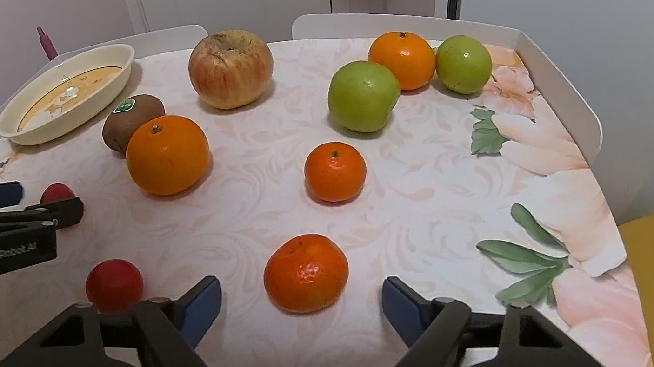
[request] At which pixel can you see the table, and how far away, in cm? Not visible? Then just say "none".
[reply] (x=434, y=203), 20.3 centimeters
[request] Locate a mandarin with one point. Not visible? Then just say "none".
[reply] (x=305, y=273)
